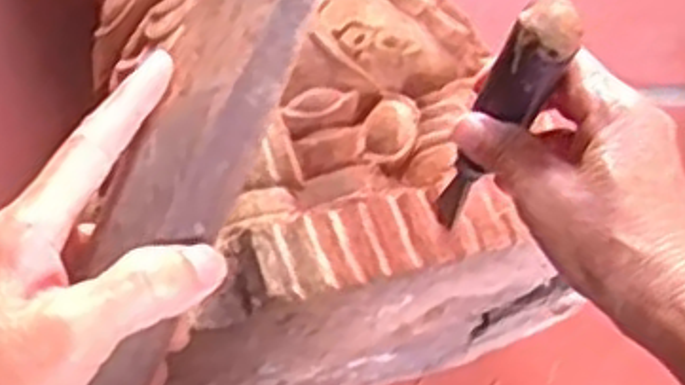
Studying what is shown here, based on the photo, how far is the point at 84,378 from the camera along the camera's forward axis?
33.4 cm

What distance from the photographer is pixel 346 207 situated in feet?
1.734

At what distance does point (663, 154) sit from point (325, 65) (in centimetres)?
22.1

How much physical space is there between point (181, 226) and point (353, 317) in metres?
0.207

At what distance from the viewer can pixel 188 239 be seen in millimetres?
364

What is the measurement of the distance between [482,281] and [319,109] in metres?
0.125

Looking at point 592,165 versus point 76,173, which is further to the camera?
point 592,165

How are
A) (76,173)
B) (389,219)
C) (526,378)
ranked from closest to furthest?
(76,173)
(389,219)
(526,378)

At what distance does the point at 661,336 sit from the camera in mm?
365

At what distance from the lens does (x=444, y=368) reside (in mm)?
709

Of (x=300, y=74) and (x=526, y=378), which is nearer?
(x=300, y=74)

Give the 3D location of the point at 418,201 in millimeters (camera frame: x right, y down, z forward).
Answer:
(37, 5, 526)

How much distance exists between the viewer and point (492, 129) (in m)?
0.432

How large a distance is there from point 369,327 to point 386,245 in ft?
0.255

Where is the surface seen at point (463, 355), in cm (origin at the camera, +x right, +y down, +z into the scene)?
(7.8, 10.5, 68.3)

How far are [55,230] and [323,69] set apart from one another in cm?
24.7

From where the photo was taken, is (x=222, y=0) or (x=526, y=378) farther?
(x=526, y=378)

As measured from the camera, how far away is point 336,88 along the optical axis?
1.853 ft

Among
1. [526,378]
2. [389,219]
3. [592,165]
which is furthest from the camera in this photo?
[526,378]

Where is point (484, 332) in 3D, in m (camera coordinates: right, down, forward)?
(0.088, 0.087, 0.655)

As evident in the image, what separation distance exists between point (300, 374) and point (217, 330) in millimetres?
117

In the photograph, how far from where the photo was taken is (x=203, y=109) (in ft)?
1.226

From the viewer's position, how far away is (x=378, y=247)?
1.697 ft
